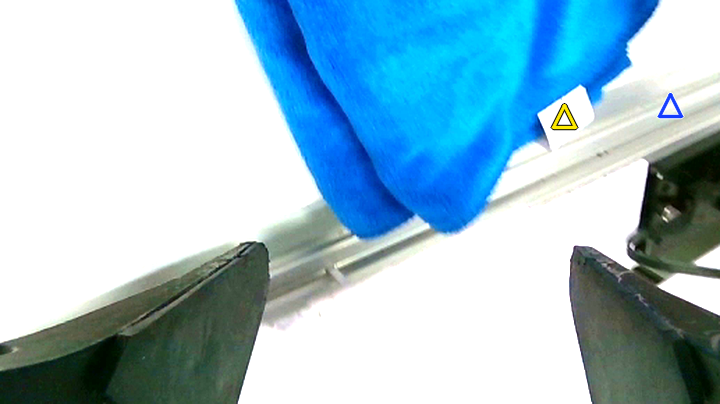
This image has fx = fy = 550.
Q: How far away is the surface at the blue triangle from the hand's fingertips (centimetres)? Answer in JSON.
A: {"answer_cm": 23.6}
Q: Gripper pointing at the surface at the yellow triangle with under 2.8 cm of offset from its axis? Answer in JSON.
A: {"answer": false}
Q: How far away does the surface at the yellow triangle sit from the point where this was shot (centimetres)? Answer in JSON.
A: {"answer_cm": 22.8}
